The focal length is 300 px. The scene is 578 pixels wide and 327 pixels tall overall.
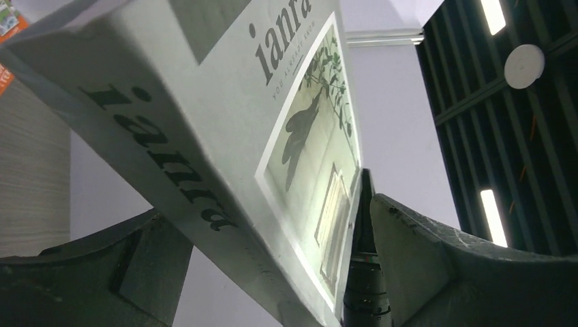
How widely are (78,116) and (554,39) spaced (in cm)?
243.1

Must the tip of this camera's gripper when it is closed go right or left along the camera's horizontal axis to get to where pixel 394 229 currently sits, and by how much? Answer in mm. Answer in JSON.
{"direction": "right", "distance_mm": 45}

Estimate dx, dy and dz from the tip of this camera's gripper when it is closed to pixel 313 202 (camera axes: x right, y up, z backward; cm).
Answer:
(1.5, -0.2, -0.3)

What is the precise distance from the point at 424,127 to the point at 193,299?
2.425ft

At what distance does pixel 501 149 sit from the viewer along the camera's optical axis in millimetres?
2126

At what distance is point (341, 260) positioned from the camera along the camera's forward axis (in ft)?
0.66

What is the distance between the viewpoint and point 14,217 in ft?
1.60

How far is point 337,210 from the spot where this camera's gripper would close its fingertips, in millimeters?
56

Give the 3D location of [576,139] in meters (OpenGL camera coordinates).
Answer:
(1.672, 0.148, -1.691)

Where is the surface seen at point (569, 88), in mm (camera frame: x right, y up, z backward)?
(1623, 447, -1686)

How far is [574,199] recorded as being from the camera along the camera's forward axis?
1739mm

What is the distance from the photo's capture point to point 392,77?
0.85 metres

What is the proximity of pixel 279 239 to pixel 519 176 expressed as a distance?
2.57m

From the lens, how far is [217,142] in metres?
0.08

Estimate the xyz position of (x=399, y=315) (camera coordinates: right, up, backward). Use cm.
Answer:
(4.3, -5.9, -11.5)

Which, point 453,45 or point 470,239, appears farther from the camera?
point 453,45

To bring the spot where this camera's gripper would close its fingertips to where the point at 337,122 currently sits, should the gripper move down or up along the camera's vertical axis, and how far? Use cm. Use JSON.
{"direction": "up", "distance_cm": 4.6}

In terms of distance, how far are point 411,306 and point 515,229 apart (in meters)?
2.67

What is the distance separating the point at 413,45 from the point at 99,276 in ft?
3.26

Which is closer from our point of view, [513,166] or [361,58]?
[361,58]

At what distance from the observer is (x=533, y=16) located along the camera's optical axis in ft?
5.94

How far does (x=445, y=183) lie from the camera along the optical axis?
795 mm

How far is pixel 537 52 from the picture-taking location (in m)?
1.74

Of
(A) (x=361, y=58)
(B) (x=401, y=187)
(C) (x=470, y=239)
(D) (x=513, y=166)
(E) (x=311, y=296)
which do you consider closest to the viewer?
(C) (x=470, y=239)

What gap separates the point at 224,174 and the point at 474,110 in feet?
9.05

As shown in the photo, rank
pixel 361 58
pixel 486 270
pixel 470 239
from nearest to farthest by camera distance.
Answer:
pixel 486 270, pixel 470 239, pixel 361 58
